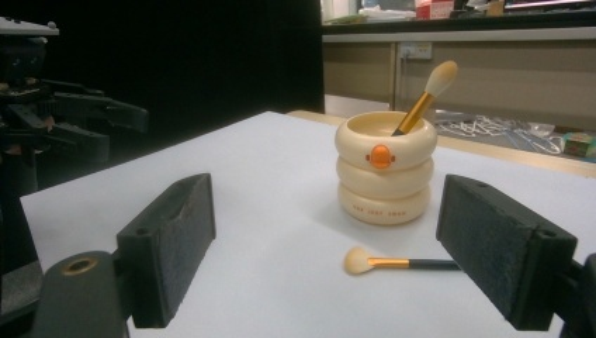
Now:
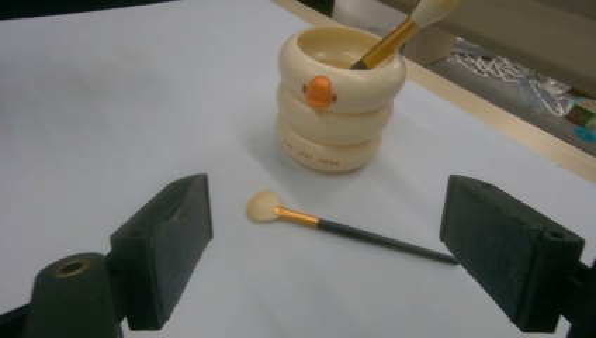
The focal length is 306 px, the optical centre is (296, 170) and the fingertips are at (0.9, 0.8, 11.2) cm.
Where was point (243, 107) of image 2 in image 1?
[301, 193]
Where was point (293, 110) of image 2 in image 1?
[356, 178]
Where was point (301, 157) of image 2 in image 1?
[372, 215]
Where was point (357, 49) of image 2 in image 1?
[387, 125]
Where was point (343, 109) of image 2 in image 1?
[400, 166]
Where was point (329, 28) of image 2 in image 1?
[364, 115]
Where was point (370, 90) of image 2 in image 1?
[415, 147]
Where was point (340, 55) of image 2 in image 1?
[378, 132]
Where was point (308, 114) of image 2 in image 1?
[371, 177]
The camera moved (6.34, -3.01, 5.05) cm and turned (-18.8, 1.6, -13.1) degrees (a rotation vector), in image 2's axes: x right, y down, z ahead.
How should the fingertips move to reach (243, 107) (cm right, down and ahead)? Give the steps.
In image 1: (301, 193)
Lens distortion: small
With the camera's turn undone = (301, 193) rotated by (18.8, -1.6, 13.1) degrees = (299, 91)
Parallax in x = 299 - 243 = 56 px
Pixels from centre = 299 - 296 = 3 px
Depth = (focal length × move right - pixels from centre × move ahead) / parallax = (306 × 6.34 - 3 × 5.05) / 56 = (1940.04 - 15.15) / 56 = 1924.89 / 56 = 34.4 cm
Right of the camera = (x - centre x) × depth / focal length = (243 - 296) × 34.4 / 306 = -6.0 cm
Down from the camera = (y - centre y) × depth / focal length = (107 - 170) × 34.4 / 306 = -7.1 cm
Offset = (right, down, depth) - fingertips = (-6.0, -7.1, 34.4) - (0.9, 0.8, 11.2) = (-6.9, -7.9, 23.2) cm
Would closing now pinch that exact spot? no
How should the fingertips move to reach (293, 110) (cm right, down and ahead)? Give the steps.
In image 1: (356, 178)
Lens distortion: small
With the camera's turn undone = (356, 178) rotated by (18.8, -1.6, 13.1) degrees = (358, 89)
Parallax in x = 358 - 293 = 65 px
Pixels from centre = 358 - 296 = 62 px
Depth = (focal length × move right - pixels from centre × move ahead) / parallax = (306 × 6.34 - 62 × 5.05) / 65 = (1940.04 - 313.1) / 65 = 1626.94 / 65 = 25.0 cm
Right of the camera = (x - centre x) × depth / focal length = (293 - 296) × 25.0 / 306 = -0.2 cm
Down from the camera = (y - centre y) × depth / focal length = (110 - 170) × 25.0 / 306 = -4.9 cm
Offset = (right, down, depth) - fingertips = (-0.2, -4.9, 25.0) - (0.9, 0.8, 11.2) = (-1.1, -5.7, 13.8) cm
Would closing now pinch that exact spot? no
